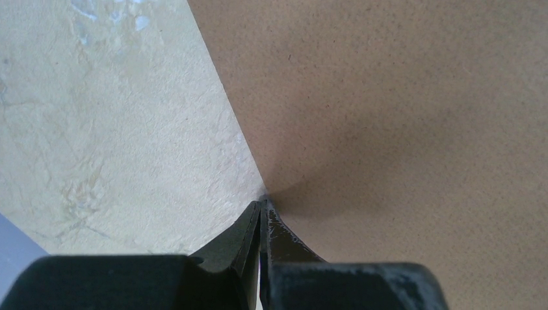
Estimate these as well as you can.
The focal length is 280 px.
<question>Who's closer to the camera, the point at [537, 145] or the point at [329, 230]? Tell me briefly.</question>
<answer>The point at [537, 145], it seems.</answer>
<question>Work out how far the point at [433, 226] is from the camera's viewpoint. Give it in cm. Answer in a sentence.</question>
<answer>The depth is 13.1 cm.</answer>
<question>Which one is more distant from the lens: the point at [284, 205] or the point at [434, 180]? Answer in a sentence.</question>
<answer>The farther one is the point at [284, 205].</answer>
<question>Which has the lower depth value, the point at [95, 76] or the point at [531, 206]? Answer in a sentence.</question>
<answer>The point at [531, 206] is in front.</answer>
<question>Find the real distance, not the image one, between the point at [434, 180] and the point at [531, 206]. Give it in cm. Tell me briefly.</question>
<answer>~4.0 cm</answer>
